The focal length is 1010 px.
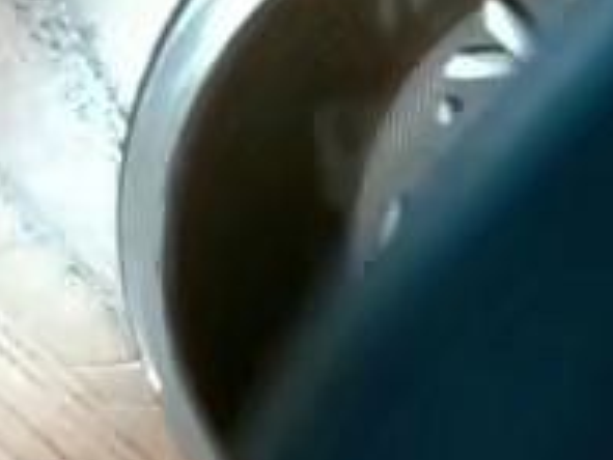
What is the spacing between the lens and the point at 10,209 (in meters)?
0.109

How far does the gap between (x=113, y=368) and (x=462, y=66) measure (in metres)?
0.059

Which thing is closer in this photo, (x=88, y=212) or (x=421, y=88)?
(x=421, y=88)

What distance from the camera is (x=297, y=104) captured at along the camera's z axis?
0.268 ft

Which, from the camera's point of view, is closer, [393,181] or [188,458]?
[393,181]

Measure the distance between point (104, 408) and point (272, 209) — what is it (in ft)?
0.154

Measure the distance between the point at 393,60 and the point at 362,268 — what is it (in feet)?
0.065

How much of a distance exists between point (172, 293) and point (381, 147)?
0.066 ft

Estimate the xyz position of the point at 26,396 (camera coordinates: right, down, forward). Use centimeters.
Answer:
(-3.1, 1.9, 12.6)

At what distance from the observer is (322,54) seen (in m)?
0.079

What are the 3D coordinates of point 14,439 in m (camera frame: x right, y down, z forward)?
(-0.034, 0.025, 0.132)

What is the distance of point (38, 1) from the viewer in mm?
94

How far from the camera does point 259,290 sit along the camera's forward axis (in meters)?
0.089

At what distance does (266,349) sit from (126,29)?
1.18 inches

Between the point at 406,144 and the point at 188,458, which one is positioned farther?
the point at 188,458

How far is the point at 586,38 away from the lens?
73 millimetres

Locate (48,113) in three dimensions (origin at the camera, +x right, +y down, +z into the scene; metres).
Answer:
(-0.023, -0.011, 0.100)

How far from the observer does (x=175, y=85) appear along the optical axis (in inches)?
3.09

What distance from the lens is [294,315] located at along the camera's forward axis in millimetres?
92

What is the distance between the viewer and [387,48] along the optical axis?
0.079 metres

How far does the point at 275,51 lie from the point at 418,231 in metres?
0.020
